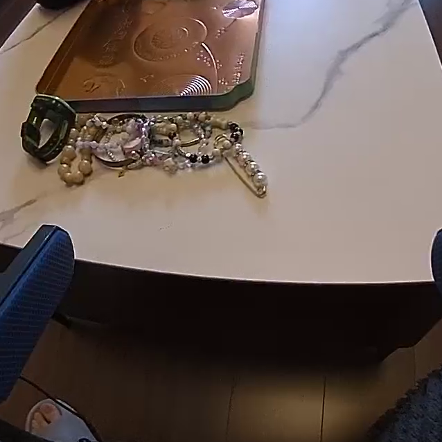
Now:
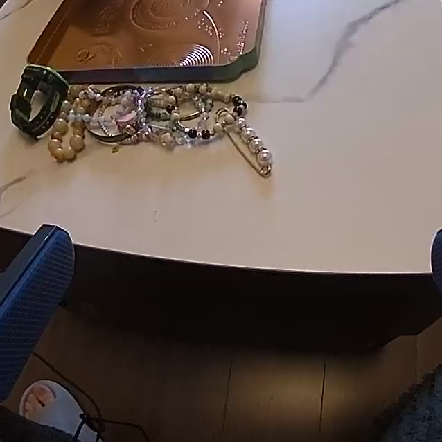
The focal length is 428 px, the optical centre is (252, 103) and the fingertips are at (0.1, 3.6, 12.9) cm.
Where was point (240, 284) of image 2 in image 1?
[241, 295]
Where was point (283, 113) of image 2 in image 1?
[278, 138]
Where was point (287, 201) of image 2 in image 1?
[282, 219]
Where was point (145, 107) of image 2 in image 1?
[149, 134]
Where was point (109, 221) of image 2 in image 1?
[115, 239]
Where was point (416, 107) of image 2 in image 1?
[402, 129]
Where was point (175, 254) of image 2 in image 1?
[178, 269]
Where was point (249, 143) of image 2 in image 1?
[245, 166]
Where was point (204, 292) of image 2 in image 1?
[206, 306]
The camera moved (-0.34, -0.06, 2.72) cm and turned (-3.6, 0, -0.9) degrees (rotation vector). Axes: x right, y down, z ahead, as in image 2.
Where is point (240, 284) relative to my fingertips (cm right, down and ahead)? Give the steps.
Same point in image 1: (241, 295)
Lens distortion: too large to triangulate
Estimated depth ~ 29.9 cm
Right of the camera ~ -0.9 cm
Down from the camera ~ 13.5 cm
From the fingertips = (right, down, depth) - fingertips = (-0.9, 13.5, 29.9) - (0.1, 3.6, 12.9) = (-1.0, 9.9, 17.0) cm
Between the fingers? no
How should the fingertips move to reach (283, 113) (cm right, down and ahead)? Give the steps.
Same point in image 1: (278, 138)
Lens distortion: small
With the camera's turn undone = (278, 138) rotated by (3.6, 0, 0.9) degrees = (278, 111)
Disparity in x = 278 - 283 = -5 px, too small to triangulate
Estimated depth ~ 36.1 cm
Right of the camera = (x - centre x) * depth / focal length = (283 - 252) * 36.1 / 428 = 2.6 cm
Down from the camera = (y - centre y) * depth / focal length = (113 - 103) * 36.1 / 428 = 0.8 cm
From the fingertips = (right, down, depth) - fingertips = (2.6, 0.8, 36.1) - (0.1, 3.6, 12.9) = (2.5, -2.8, 23.2) cm
Between the fingers? no
